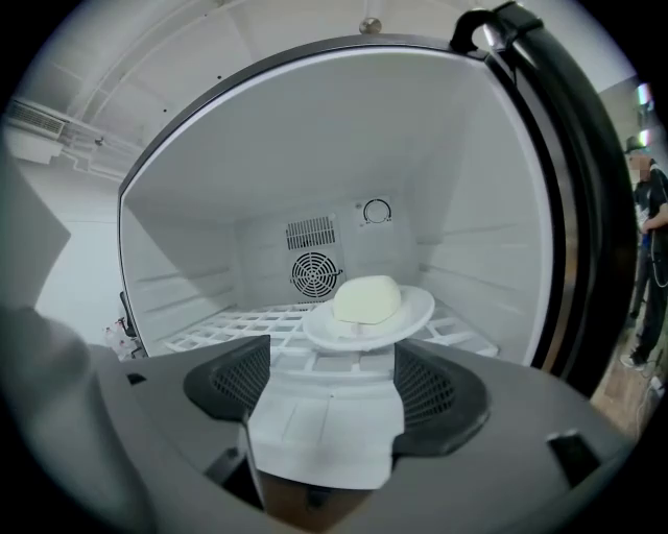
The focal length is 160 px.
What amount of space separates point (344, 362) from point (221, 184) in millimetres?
224

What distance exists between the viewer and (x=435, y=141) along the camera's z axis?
10.8cm

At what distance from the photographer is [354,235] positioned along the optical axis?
0.860 ft

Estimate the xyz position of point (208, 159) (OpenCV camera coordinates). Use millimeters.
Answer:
(-114, -96, 105)

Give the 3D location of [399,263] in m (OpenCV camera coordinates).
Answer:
(0.110, -0.001, 0.255)

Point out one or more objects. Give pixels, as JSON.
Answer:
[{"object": "white wire shelf", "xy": [225, 325]}, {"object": "white plate", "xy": [418, 310]}]

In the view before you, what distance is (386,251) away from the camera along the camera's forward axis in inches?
10.09

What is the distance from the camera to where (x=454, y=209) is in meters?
0.121

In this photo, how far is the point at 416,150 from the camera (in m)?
0.135

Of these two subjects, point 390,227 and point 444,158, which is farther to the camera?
point 390,227

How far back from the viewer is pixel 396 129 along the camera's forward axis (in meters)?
0.109

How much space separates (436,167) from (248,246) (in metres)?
0.329

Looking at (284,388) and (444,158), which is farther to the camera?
(284,388)

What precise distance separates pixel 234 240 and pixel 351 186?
0.255 m

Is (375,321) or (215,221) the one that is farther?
(215,221)

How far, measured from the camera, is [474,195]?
91 millimetres

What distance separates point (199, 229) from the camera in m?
0.220

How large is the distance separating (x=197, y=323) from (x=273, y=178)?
0.810ft
